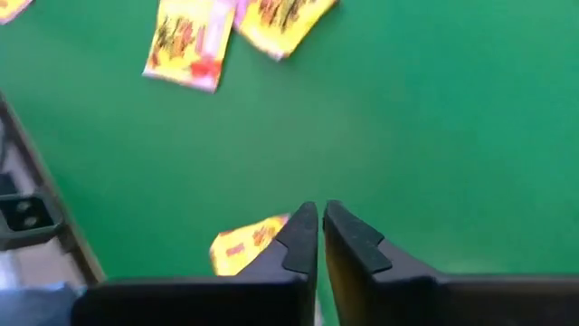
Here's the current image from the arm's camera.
(1) Give an estimate of the distance between the surface at column 533, row 118 and the surface at column 301, row 135. Answer in mm. No need to be exact.
Solution: About 152 mm, straight-line.
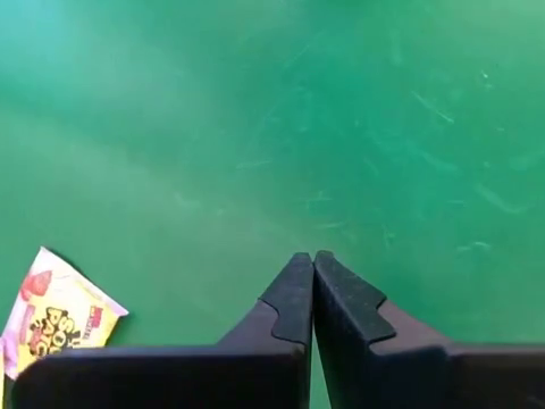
(2) Give an estimate of the distance between the surface at column 94, row 256 and the surface at column 379, row 143. Answer in mm. No need to be exact.
Solution: About 188 mm, straight-line.
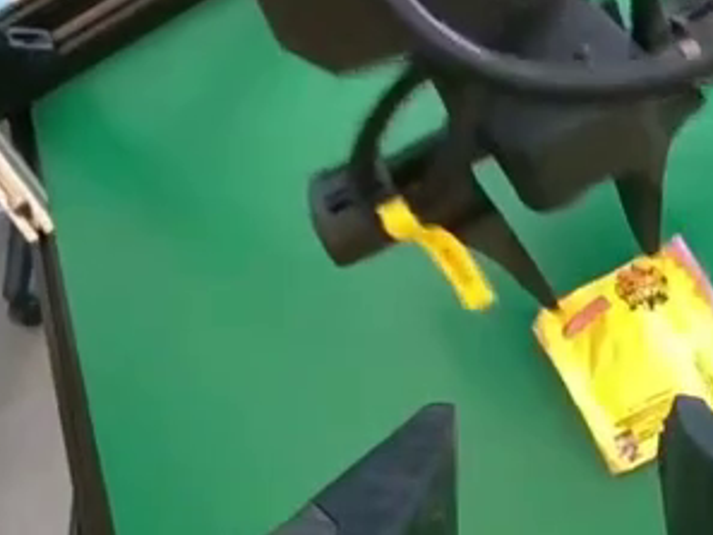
(3) Give an estimate of the distance between the surface at column 690, row 137 and the surface at column 202, row 1. Answer in mm. No need to be exact.
Solution: About 332 mm, straight-line.
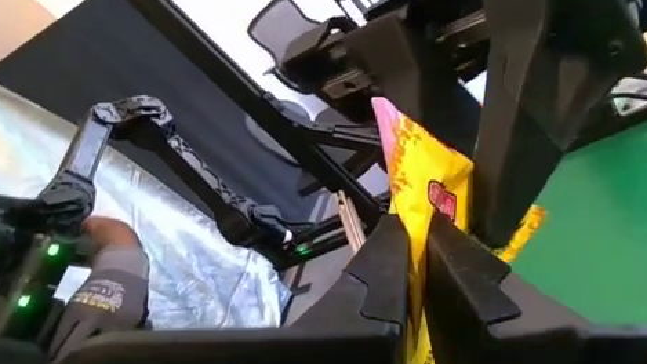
(4) Give an estimate of the distance between the surface at column 229, row 237 and the surface at column 246, row 178. Answer in mm. No need to be exact.
Solution: About 1787 mm, straight-line.
